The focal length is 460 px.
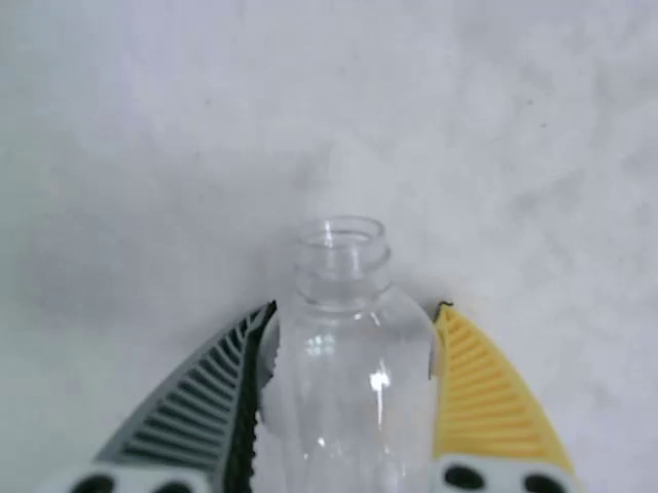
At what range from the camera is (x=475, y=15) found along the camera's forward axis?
9.9 centimetres

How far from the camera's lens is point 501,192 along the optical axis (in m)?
0.113

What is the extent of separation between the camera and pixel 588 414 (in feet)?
0.453

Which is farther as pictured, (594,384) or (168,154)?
(594,384)

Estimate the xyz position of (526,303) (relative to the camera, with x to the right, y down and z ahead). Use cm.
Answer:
(5.2, 1.5, 12.4)

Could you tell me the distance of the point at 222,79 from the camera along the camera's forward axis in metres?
0.103

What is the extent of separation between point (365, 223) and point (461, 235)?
0.025 meters

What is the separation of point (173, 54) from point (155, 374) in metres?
0.084

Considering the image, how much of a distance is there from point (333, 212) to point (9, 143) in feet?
0.251

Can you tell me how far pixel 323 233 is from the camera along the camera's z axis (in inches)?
4.64

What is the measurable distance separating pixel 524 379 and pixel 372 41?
0.100 m

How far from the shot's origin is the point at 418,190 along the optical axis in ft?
0.370

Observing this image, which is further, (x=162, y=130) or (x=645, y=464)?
(x=645, y=464)

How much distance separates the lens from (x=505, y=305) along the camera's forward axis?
0.408ft

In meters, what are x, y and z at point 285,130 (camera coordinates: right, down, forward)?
(-0.010, -0.027, 0.107)

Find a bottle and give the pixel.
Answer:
(344, 359)

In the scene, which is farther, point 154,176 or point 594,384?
point 594,384

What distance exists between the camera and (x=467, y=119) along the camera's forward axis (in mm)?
107
